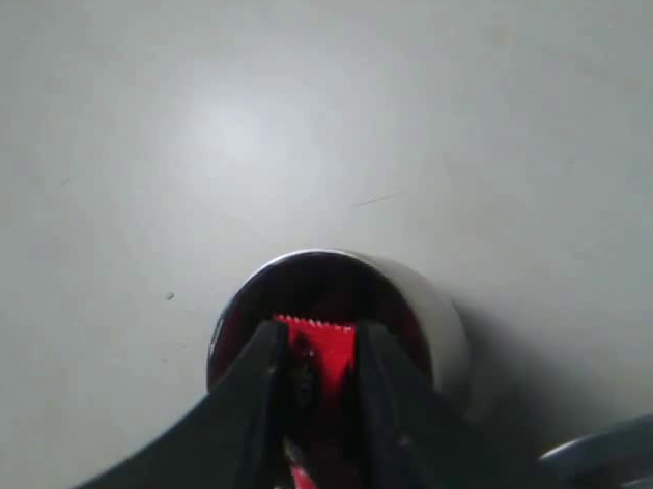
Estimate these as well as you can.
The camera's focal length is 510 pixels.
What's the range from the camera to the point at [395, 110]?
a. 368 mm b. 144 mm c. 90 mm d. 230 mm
d

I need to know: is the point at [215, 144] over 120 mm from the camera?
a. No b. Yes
b

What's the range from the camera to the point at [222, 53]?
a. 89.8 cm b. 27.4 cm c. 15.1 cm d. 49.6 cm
b

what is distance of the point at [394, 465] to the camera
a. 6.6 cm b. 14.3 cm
a

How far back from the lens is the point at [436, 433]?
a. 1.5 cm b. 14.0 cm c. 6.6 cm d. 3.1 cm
c

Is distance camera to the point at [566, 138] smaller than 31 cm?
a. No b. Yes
b

